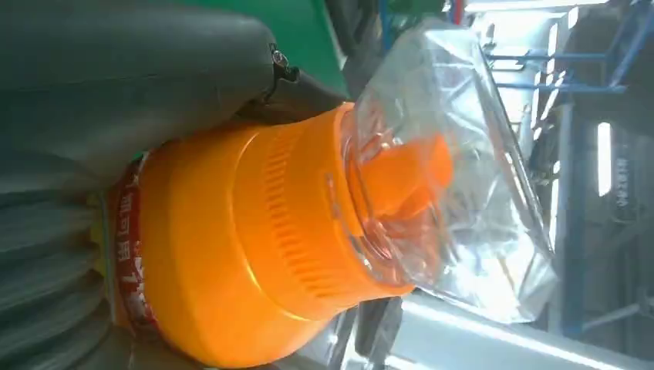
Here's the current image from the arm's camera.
Question: Determine whether point (391,33) is located at a distance greater than 1 m from the camera.
Answer: yes

